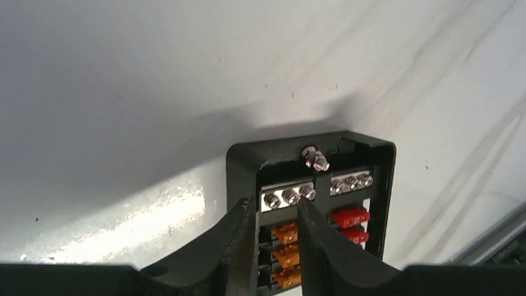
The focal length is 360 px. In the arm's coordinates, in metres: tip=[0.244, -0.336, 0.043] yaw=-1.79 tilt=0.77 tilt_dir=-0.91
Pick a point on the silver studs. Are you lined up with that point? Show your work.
Silver studs: pixel (288, 199)
Spot straight below the gripper: (260, 193)
Offset right in the picture ≈ 0.015 m
Offset up in the picture ≈ -0.006 m
Picture right, in the arm's axes = (cos(yaw), sin(yaw)) = (cos(-1.79), sin(-1.79)) = (-0.217, -0.976)
Picture up, in the arm's axes = (-sin(yaw), cos(yaw)) = (0.976, -0.217)
Move = offset right × picture right + offset up × picture up = 0.015 × (-0.217, -0.976) + (-0.006) × (0.976, -0.217) = (-0.009, -0.013) m
New position = tip + move = (0.244, -0.336) + (-0.009, -0.013) = (0.235, -0.349) m
Length of the move = √((-0.009)² + (-0.013)²) = 0.016 m
Lined up (within 0.02 m)? 0.016 < 0.02, so yes
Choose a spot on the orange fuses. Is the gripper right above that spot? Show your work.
Orange fuses: pixel (287, 252)
Spot straight below the gripper: (260, 193)
Offset right in the picture ≈ 0.012 m
Offset up in the picture ≈ -0.033 m
Picture right, in the arm's axes = (cos(yaw), sin(yaw)) = (cos(-1.79), sin(-1.79)) = (-0.217, -0.976)
Picture up, in the arm's axes = (-sin(yaw), cos(yaw)) = (0.976, -0.217)
Move = offset right × picture right + offset up × picture up = 0.012 × (-0.217, -0.976) + (-0.033) × (0.976, -0.217) = (-0.035, -0.005) m
New position = tip + move = (0.244, -0.336) + (-0.035, -0.005) = (0.209, -0.341) m
Length of the move = √((-0.035)² + (-0.005)²) = 0.035 m
Lined up (within 0.02 m)? 0.035 ≥ 0.02, so no
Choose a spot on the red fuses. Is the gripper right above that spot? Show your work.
Red fuses: pixel (350, 222)
Spot straight below the gripper: (260, 193)
Offset right in the picture ≈ 0.051 m
Offset up in the picture ≈ -0.028 m
Picture right, in the arm's axes = (cos(yaw), sin(yaw)) = (cos(-1.79), sin(-1.79)) = (-0.217, -0.976)
Picture up, in the arm's axes = (-sin(yaw), cos(yaw)) = (0.976, -0.217)
Move = offset right × picture right + offset up × picture up = 0.051 × (-0.217, -0.976) + (-0.028) × (0.976, -0.217) = (-0.038, -0.044) m
New position = tip + move = (0.244, -0.336) + (-0.038, -0.044) = (0.206, -0.380) m
Length of the move = √((-0.038)² + (-0.044)²) = 0.058 m
Lined up (within 0.02 m)? 0.058 ≥ 0.02, so no
